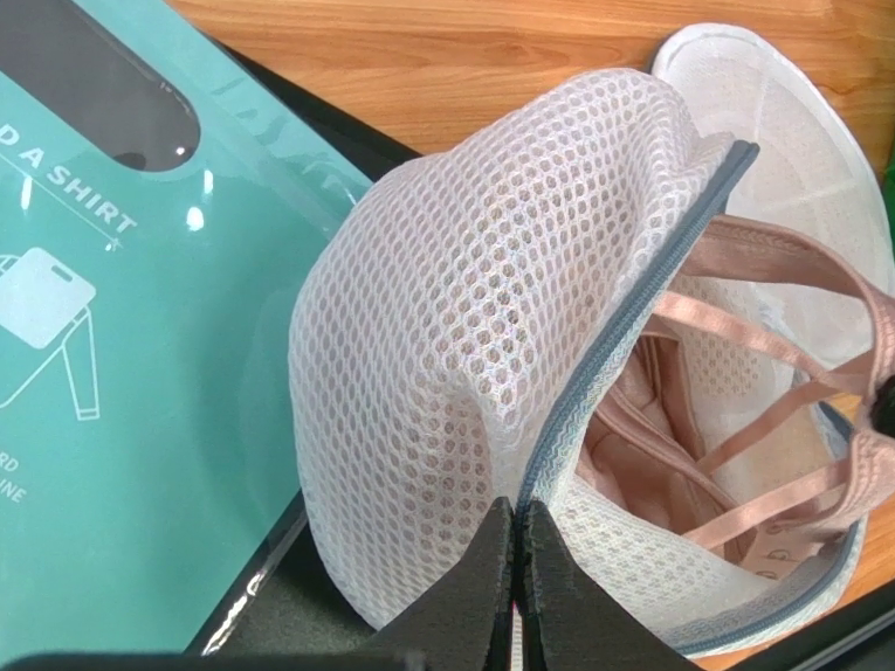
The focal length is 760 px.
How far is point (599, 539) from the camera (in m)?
0.164
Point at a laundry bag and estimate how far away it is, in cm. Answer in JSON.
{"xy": [545, 355], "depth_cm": 15.8}
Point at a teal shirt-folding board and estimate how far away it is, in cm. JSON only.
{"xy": [31, 482], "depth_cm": 19.9}
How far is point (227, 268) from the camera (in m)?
0.230
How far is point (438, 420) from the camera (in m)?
0.163
